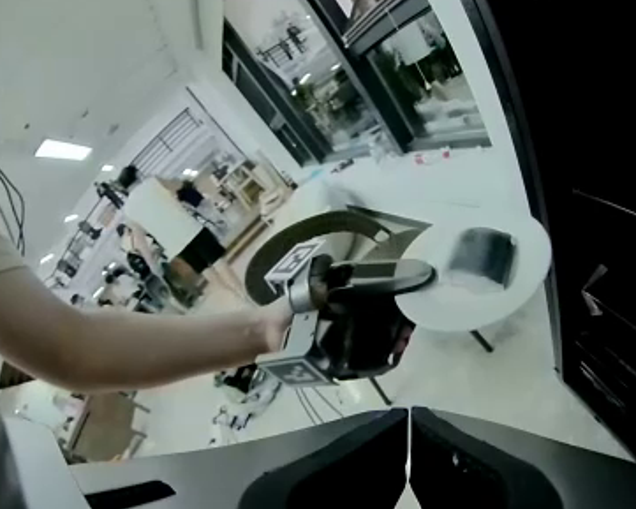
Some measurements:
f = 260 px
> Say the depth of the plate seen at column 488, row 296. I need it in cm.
That's 18 centimetres.
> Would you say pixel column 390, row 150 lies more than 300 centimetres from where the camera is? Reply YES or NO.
NO
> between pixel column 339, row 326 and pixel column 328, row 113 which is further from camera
Pixel column 328, row 113 is further.
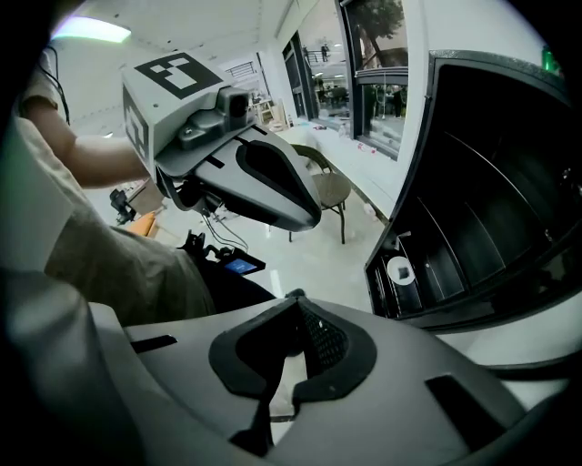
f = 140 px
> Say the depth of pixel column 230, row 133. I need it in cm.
That's 9 centimetres.
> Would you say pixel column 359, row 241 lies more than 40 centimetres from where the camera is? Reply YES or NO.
YES
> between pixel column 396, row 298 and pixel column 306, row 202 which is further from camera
Pixel column 396, row 298 is further.
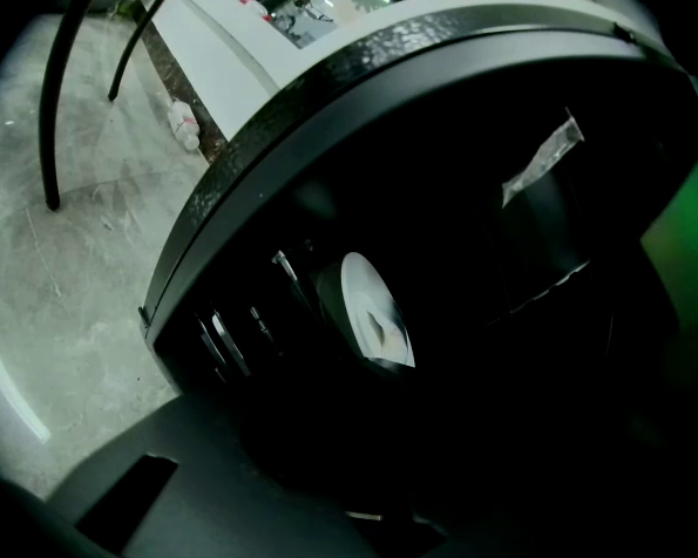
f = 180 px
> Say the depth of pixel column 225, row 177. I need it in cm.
That's 5 centimetres.
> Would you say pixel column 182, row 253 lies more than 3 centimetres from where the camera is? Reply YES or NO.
YES
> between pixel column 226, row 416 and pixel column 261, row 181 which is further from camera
Pixel column 226, row 416 is further.
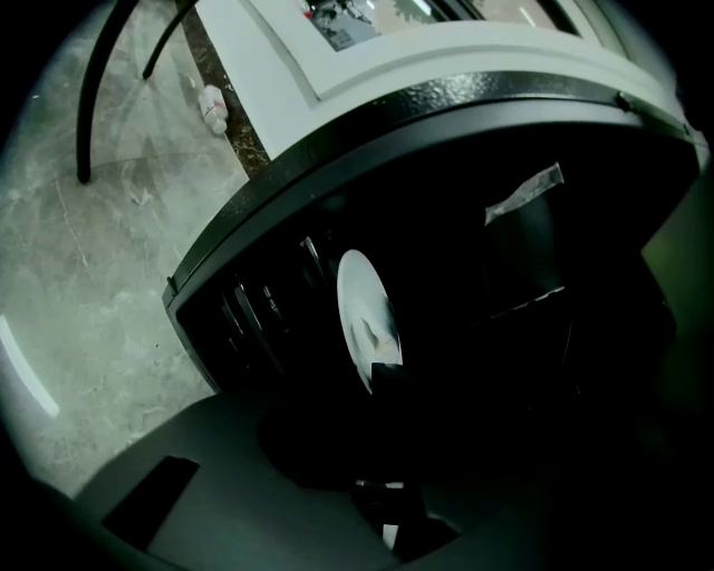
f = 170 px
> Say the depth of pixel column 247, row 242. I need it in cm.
That's 8 centimetres.
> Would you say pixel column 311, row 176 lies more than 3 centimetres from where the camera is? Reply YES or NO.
YES
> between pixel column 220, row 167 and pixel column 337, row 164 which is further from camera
Pixel column 220, row 167 is further.
